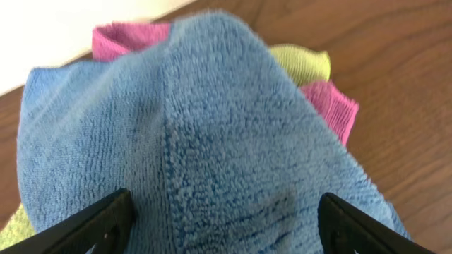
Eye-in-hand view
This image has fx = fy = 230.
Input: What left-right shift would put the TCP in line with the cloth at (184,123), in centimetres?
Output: left 1.6 centimetres
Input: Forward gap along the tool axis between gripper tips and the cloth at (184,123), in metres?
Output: 0.016 metres
